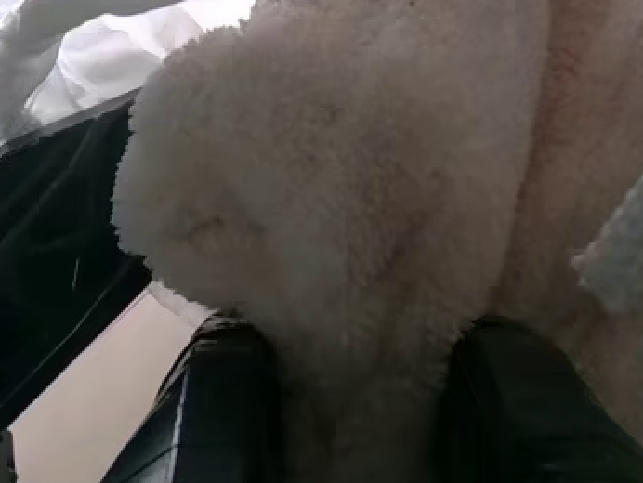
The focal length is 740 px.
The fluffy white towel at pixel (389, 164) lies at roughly 7.3 cm from the camera.
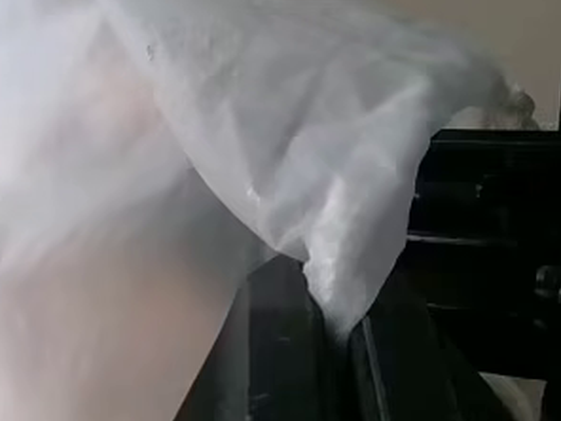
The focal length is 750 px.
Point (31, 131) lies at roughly 11.2 cm from the camera.
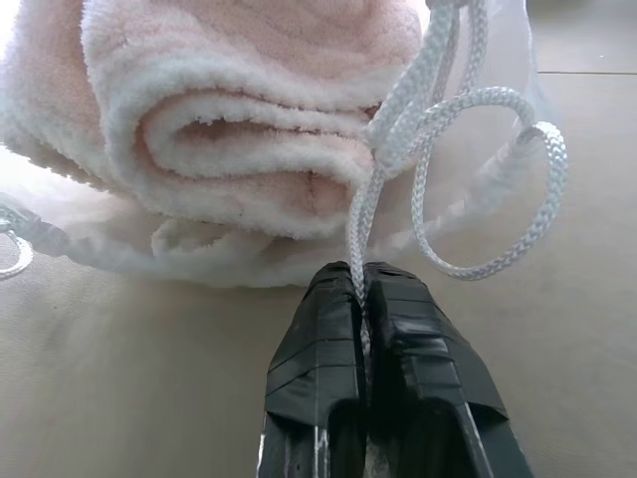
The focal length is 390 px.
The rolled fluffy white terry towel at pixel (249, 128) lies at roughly 9.6 cm from the camera.
